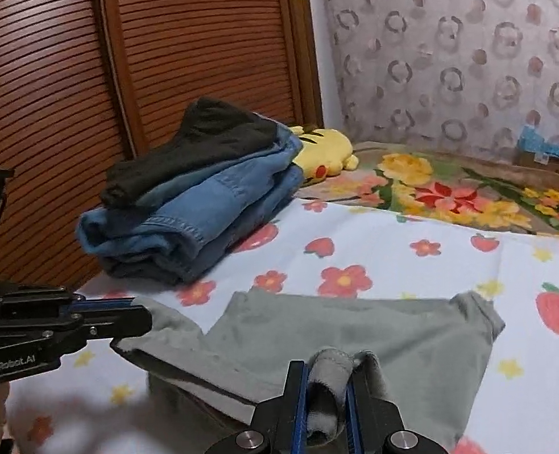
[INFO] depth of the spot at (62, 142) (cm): 72.6
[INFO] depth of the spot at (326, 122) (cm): 237.0
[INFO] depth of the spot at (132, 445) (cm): 22.7
